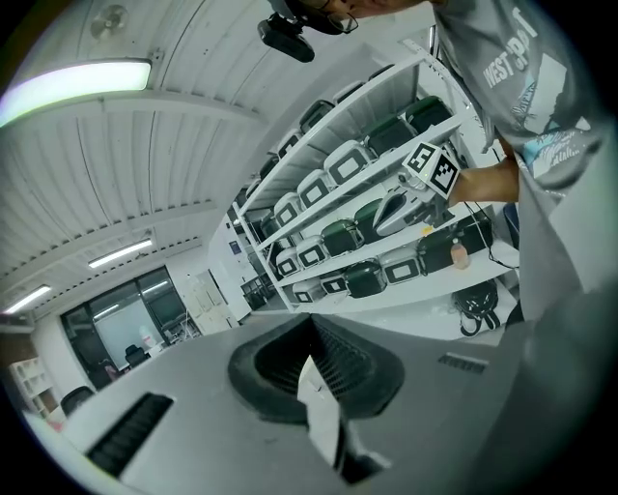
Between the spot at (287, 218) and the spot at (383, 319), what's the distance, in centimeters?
About 137.3 cm.

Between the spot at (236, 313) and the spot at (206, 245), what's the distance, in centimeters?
About 225.0 cm.

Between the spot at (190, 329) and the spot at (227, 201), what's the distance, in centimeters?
About 343.7 cm.

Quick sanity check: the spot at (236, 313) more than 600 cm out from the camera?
No.

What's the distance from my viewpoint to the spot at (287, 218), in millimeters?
About 1246 mm.

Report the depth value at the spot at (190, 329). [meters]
About 2.896 m.

